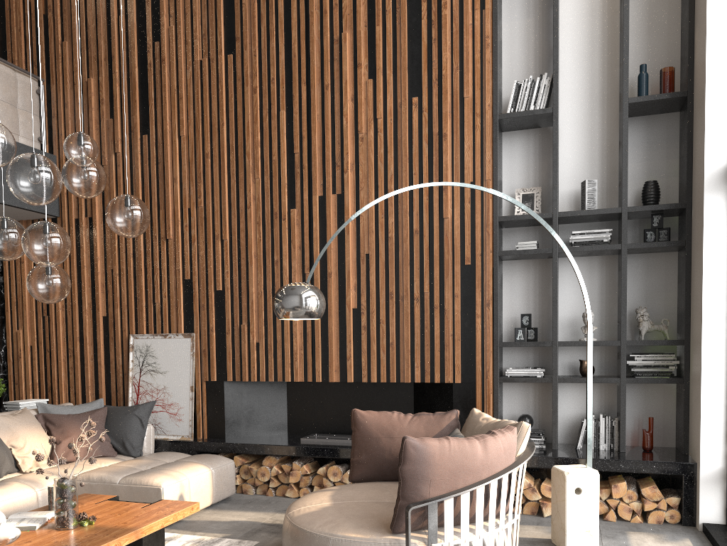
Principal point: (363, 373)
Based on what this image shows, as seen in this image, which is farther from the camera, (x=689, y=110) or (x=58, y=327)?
(x=58, y=327)

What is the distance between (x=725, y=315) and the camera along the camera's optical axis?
13.9 ft

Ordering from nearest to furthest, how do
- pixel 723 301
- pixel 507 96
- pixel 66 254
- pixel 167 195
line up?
pixel 66 254
pixel 723 301
pixel 507 96
pixel 167 195

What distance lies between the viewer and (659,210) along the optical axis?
4702 millimetres

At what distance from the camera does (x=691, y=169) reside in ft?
15.1

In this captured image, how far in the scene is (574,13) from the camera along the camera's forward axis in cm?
511

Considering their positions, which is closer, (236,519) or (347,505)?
(347,505)

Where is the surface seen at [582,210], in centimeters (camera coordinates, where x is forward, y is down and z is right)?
(501, -132, 177)

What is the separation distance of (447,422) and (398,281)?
5.03 ft

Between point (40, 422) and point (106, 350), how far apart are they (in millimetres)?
1110

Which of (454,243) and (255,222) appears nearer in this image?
(454,243)

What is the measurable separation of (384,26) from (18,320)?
464 cm

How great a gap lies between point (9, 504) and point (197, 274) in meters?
2.56

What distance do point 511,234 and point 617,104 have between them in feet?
4.28

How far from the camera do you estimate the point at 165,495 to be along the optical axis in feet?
14.7

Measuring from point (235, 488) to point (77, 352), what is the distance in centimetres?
229

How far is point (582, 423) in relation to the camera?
16.5 ft

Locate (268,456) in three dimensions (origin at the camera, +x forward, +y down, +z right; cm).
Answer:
(551, 72, -84)

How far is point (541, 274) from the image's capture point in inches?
209

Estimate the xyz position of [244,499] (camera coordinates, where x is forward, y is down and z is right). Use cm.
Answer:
(540, 109, -103)

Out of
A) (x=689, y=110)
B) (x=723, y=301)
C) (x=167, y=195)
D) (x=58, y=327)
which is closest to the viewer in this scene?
(x=723, y=301)

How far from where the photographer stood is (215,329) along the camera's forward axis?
19.0 feet

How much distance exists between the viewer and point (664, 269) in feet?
16.4
